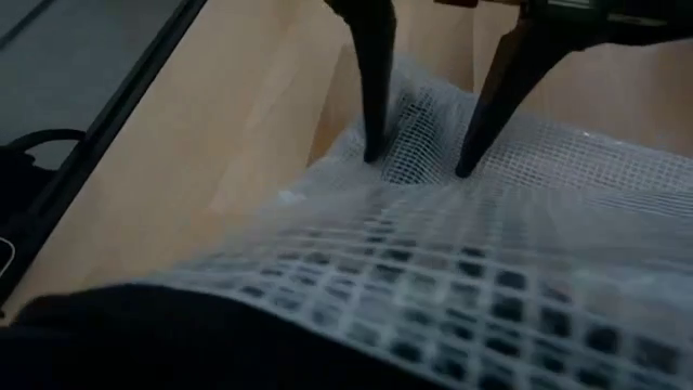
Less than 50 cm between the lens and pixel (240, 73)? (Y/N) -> Y
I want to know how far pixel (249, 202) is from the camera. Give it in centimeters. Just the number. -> 17.8
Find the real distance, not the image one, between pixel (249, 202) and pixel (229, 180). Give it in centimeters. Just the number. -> 1.9
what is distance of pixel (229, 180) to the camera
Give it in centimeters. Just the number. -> 18.6
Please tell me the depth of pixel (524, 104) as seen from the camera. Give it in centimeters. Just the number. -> 20.2
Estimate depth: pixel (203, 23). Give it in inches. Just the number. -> 10.3
